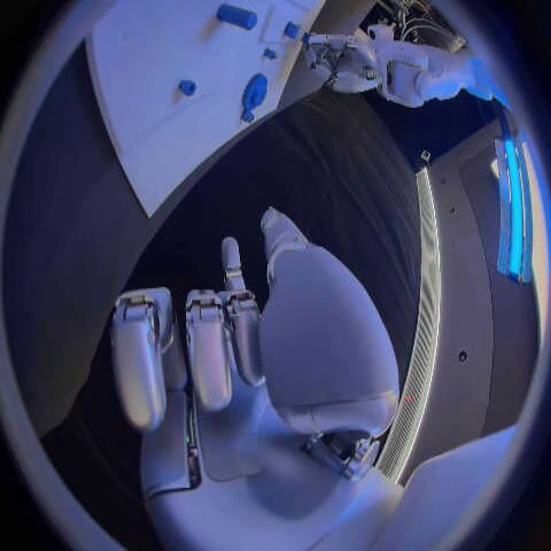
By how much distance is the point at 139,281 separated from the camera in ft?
0.736

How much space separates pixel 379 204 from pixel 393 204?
0.780 ft

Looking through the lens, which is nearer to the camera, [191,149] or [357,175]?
[191,149]

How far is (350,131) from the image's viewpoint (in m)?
1.028

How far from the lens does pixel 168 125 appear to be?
4.58 inches

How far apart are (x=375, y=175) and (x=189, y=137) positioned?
1381 mm

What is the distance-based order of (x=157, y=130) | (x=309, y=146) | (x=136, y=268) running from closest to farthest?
(x=157, y=130)
(x=136, y=268)
(x=309, y=146)

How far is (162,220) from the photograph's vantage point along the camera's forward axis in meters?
0.235

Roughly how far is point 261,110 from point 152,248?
0.337 meters

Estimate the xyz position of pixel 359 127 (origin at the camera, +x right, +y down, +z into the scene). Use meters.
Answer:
(0.869, -1.166, 1.098)

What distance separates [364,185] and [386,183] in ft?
1.194

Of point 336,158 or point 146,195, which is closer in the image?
point 146,195

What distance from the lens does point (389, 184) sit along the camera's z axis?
3.424ft

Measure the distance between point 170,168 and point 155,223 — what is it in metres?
0.091

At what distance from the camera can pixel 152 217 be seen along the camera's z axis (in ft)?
0.658

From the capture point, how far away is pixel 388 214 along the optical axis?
37.93 inches

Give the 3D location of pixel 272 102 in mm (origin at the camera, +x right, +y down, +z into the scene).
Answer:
(3, -352, 296)

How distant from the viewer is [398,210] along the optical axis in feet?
3.382

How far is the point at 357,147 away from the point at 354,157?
168 millimetres

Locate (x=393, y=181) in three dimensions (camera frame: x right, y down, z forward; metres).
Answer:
(1.143, -0.707, 1.076)

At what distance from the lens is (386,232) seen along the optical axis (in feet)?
3.020

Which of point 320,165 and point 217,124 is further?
point 320,165

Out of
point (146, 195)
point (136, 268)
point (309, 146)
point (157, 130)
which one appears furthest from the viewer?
point (309, 146)
